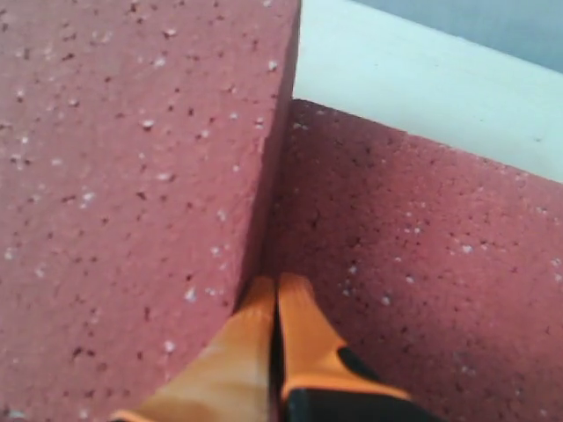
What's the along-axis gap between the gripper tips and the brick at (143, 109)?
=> 10mm
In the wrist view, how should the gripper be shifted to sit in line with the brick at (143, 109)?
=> 34mm to the left and 53mm up
